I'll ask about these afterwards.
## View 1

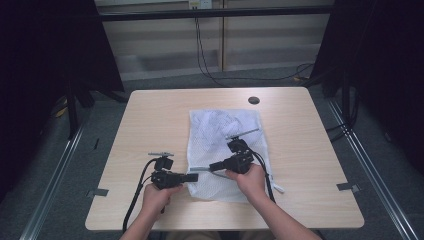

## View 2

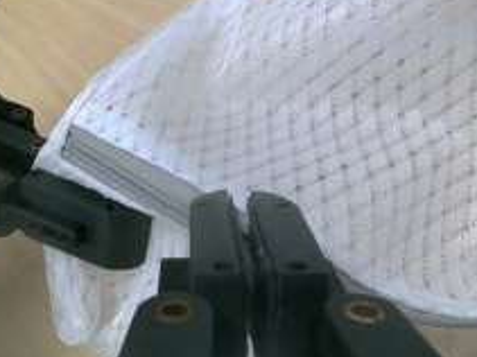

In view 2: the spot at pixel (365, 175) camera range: 6.2 in
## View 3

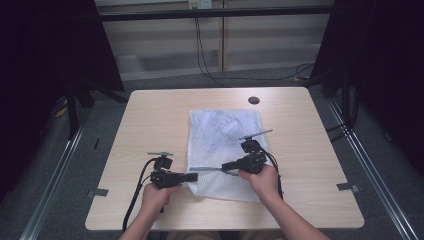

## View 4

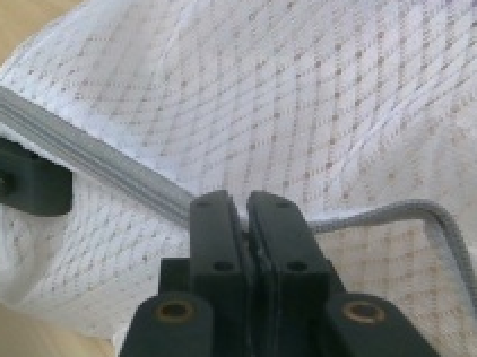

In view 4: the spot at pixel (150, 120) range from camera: 6.3 in
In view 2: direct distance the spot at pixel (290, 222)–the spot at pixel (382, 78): 3.5 in
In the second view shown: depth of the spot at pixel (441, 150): 5.8 in
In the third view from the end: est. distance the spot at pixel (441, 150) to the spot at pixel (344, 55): 1.7 in
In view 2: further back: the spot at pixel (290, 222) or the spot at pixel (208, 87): the spot at pixel (208, 87)
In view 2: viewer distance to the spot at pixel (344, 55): 6.5 in
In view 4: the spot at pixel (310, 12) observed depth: 7.0 in
